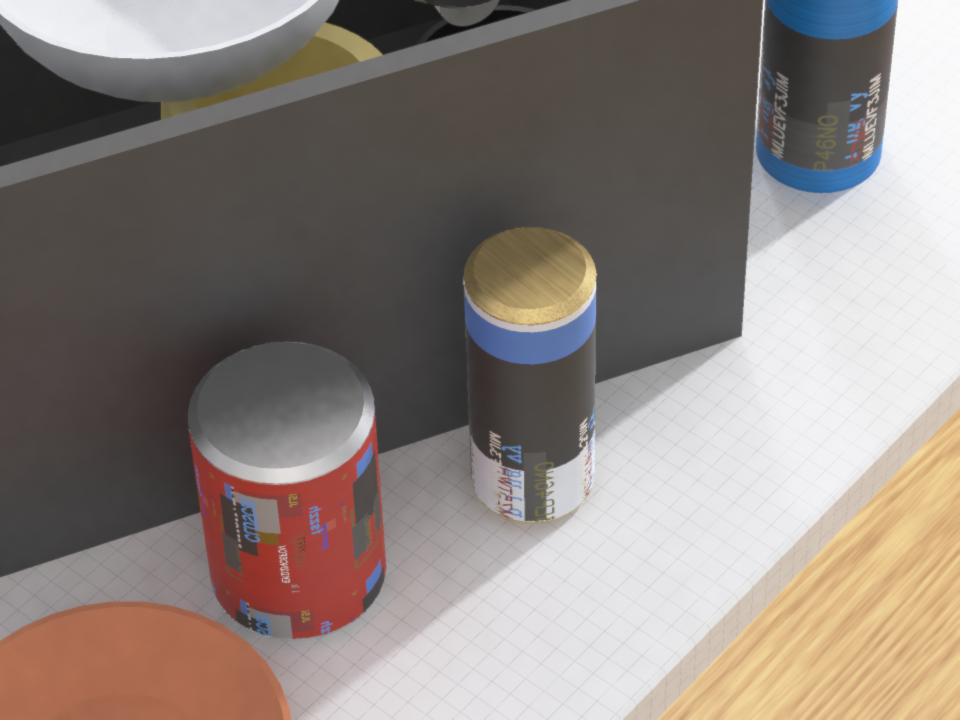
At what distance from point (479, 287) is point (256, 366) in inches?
3.73

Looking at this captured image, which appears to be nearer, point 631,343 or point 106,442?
point 106,442

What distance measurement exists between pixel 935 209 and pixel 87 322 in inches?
17.00

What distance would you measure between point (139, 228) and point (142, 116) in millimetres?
304

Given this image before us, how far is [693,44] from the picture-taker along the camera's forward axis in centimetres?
120.9

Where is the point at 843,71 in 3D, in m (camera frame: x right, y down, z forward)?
(0.164, -0.130, 1.358)

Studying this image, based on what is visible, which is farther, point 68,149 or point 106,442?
point 106,442

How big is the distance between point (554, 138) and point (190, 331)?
0.17 metres

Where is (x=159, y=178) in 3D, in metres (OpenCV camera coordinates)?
(-0.122, -0.069, 1.146)

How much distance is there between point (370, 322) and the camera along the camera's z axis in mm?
1252

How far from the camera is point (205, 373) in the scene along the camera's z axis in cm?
123.4

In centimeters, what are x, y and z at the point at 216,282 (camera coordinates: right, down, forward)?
(-10.5, -3.1, 119.9)

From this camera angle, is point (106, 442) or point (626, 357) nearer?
point (106, 442)

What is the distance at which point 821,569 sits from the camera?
2.28 m

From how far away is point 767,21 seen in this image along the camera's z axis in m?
1.37

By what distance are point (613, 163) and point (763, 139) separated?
19.2 centimetres

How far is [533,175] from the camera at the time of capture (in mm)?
1227

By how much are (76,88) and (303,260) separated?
27.4 cm

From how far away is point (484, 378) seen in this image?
1.23 metres

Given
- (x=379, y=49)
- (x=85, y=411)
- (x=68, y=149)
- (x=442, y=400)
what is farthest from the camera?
(x=379, y=49)

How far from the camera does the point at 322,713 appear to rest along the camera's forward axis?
1.22 m

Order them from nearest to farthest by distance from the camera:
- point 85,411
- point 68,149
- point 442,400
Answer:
point 68,149, point 85,411, point 442,400

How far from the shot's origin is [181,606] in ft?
4.14
